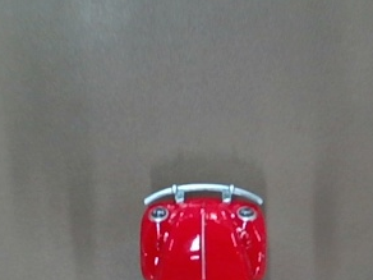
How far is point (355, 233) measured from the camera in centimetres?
18.6

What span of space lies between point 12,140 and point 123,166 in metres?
0.042

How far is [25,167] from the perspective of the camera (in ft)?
0.619

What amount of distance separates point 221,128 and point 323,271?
0.224 ft

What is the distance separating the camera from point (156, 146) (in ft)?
0.614

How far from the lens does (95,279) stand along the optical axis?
0.189 m

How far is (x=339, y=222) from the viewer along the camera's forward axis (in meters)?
0.186

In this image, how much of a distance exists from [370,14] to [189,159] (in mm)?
85

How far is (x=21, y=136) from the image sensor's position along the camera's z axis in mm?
188

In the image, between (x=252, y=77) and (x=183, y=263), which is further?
(x=252, y=77)

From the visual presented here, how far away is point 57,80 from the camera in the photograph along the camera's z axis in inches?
7.39

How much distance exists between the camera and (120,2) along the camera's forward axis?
0.187m

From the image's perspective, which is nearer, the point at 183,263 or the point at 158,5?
the point at 183,263

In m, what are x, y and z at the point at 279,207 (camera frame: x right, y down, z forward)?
(0.035, 0.026, 0.186)

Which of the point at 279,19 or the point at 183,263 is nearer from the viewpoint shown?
the point at 183,263

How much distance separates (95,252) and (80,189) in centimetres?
2.5

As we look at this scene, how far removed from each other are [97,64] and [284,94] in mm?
69

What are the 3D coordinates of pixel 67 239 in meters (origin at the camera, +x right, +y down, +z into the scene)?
(-0.046, 0.038, 0.189)

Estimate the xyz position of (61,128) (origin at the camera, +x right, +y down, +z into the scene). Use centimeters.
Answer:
(-4.6, -0.4, 18.8)

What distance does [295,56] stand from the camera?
0.185 meters
